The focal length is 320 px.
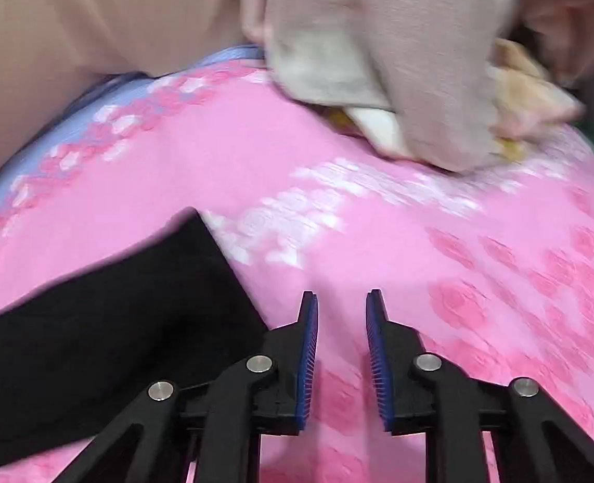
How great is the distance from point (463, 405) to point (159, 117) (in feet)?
1.275

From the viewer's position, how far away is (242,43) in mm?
385

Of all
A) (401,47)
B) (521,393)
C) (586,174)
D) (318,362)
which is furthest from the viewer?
(586,174)

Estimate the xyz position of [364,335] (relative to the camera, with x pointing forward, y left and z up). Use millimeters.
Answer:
(150, -32, -47)

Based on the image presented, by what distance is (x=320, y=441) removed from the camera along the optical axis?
0.400 feet

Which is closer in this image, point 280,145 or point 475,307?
point 475,307

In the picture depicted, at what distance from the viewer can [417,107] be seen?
232 millimetres

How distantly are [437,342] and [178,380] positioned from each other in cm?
13.3

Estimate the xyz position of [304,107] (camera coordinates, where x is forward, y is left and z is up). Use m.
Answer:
(0.293, -0.005, 0.130)

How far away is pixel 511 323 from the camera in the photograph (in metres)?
0.138

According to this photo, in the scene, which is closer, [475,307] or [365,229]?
[475,307]

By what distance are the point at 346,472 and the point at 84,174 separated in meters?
0.369

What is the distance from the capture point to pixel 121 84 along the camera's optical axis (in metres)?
0.389

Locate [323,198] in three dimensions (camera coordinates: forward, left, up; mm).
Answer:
(213, -17, 29)

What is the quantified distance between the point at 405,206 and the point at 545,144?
0.234 m

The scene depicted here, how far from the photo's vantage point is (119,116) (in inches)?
14.30

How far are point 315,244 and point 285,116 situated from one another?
0.505 ft

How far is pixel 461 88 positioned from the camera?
19.6 centimetres

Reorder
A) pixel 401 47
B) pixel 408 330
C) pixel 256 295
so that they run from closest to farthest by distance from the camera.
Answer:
1. pixel 408 330
2. pixel 256 295
3. pixel 401 47

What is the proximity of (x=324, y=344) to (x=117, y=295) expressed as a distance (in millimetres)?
127

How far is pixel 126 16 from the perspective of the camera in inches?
11.05

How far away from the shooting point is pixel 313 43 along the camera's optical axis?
0.269 metres
